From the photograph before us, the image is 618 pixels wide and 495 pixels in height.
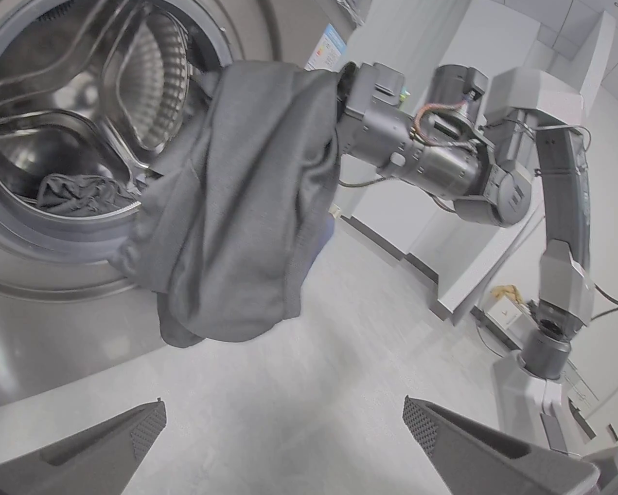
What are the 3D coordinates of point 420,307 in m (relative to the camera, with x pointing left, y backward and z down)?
(-0.804, -1.706, 0.413)

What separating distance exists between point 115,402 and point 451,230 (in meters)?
2.851

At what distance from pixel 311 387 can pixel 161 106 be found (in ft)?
2.651

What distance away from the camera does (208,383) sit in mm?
493

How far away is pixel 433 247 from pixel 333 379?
2289mm

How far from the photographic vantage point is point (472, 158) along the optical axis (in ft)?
0.716

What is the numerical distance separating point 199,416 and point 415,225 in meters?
2.453

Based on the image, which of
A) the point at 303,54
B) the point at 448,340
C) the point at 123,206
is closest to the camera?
the point at 303,54

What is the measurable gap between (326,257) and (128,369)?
1.230m

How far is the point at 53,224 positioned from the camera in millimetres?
232

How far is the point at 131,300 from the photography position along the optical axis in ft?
1.116

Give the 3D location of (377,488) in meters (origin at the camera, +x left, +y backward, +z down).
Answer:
(-0.188, -0.447, 0.578)

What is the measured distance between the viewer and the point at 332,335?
0.901 meters

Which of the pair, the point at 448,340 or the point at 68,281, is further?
the point at 448,340

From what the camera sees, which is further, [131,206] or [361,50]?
[361,50]

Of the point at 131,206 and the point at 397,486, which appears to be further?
the point at 397,486

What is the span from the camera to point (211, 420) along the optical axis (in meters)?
0.423

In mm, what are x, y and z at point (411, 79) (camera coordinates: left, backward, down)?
(-839, -1789, -1351)

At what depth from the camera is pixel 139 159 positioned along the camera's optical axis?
0.498 m

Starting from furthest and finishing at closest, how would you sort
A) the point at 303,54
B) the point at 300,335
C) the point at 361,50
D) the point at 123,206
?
1. the point at 361,50
2. the point at 300,335
3. the point at 123,206
4. the point at 303,54

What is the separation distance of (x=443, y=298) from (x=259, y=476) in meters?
1.720

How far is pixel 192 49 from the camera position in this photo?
25.4 centimetres

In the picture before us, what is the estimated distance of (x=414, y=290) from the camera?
1.961 meters
